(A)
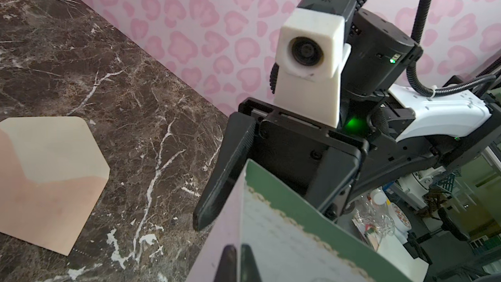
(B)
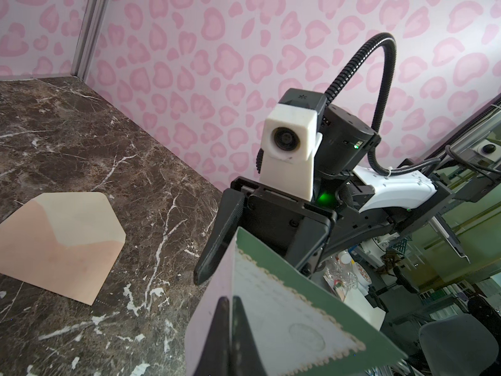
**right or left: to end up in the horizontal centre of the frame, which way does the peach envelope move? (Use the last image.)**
Right.

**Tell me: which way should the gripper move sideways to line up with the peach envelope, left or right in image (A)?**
Left.

